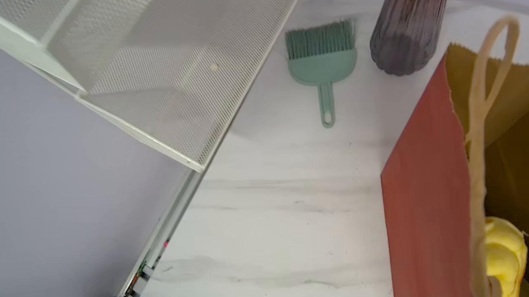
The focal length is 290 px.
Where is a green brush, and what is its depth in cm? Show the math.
Location: (320, 48)
Edge pixels: (294, 79), (350, 72)
Apparent span = √((350 - 294)² + (79 - 72)²) = 56 px
Real span ≈ 9.9 cm
Depth = focal length · real span / apparent span = 290 · 9.9 / 56 = 51.3 cm
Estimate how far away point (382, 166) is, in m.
0.440
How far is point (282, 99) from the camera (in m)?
0.510
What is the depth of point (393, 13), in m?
0.403
